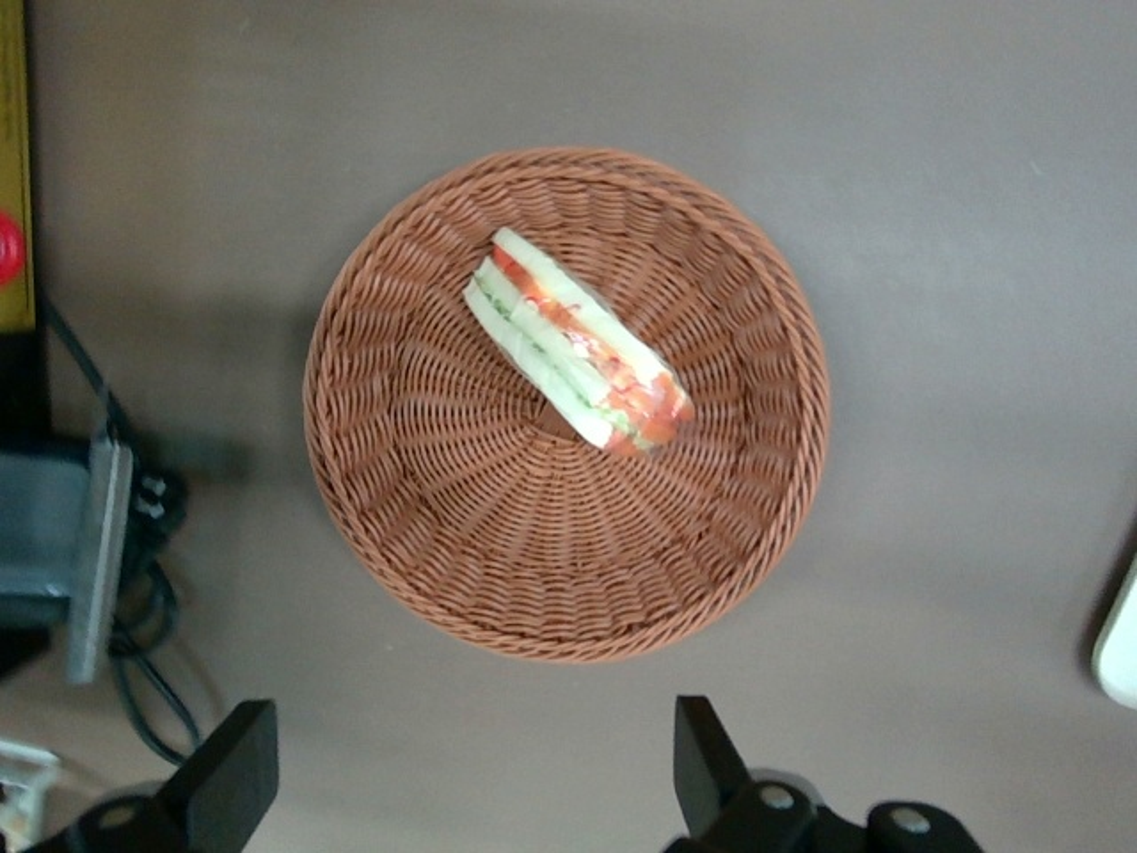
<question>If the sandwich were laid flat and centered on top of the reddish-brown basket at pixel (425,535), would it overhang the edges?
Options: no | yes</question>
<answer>no</answer>
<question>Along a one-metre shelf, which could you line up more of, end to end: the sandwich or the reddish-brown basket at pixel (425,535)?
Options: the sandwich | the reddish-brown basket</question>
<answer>the sandwich</answer>
